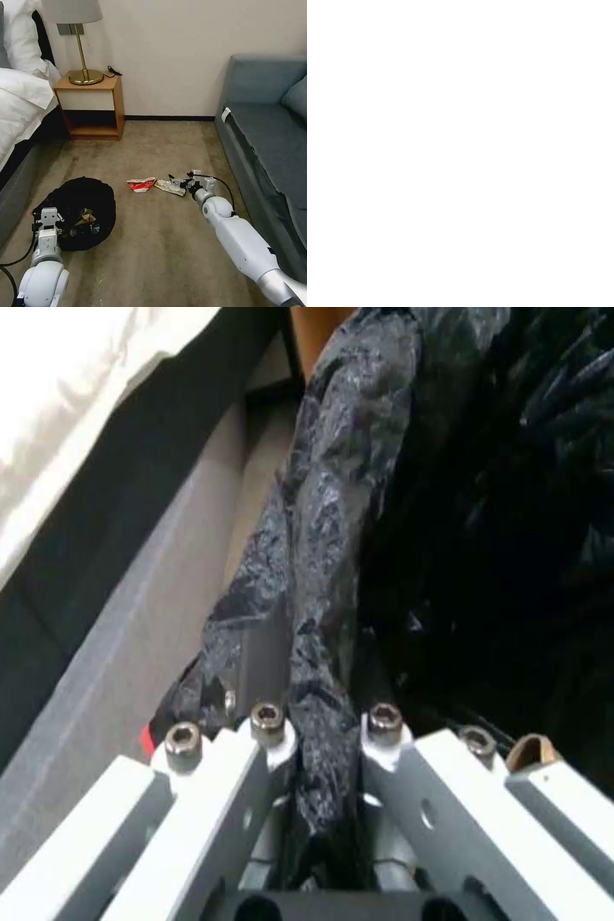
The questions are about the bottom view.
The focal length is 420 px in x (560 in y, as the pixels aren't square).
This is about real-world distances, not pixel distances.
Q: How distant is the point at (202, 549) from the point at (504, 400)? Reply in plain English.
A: Measured in 3D, the distance from the point at (504, 400) to the point at (202, 549) is 49.5 centimetres.
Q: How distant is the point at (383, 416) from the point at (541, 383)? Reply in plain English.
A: Measured in 3D, the distance from the point at (541, 383) to the point at (383, 416) is 9.1 centimetres.
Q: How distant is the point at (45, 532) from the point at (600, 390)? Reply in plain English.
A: Measured in 3D, the distance from the point at (600, 390) to the point at (45, 532) is 40.2 centimetres.
